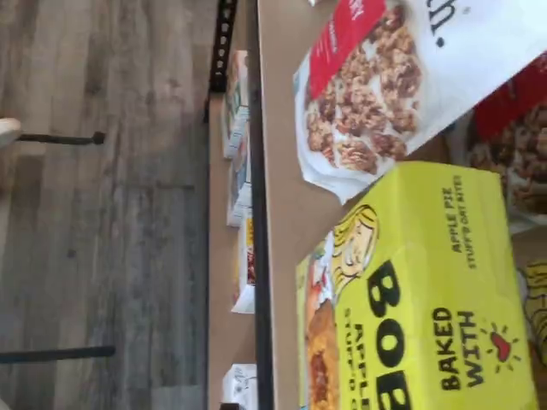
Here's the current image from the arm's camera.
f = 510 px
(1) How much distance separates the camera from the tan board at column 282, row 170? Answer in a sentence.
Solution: Seen from the camera, the tan board at column 282, row 170 lies at a depth of 37.9 centimetres.
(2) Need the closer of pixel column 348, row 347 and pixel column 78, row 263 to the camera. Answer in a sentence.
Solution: Measured from the camera, the closer of pixel column 348, row 347 and pixel column 78, row 263 is pixel column 348, row 347.
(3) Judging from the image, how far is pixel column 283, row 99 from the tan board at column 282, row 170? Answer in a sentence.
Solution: The vector from pixel column 283, row 99 to the tan board at column 282, row 170 has a length of 6.3 centimetres.
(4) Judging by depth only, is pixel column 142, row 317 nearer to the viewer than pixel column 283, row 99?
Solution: nope
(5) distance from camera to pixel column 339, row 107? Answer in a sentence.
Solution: Along the camera's viewing axis, pixel column 339, row 107 is 32.2 centimetres out.
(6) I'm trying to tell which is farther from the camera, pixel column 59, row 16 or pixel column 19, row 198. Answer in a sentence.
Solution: Between pixel column 59, row 16 and pixel column 19, row 198, the greater distance from the camera belongs to pixel column 59, row 16.
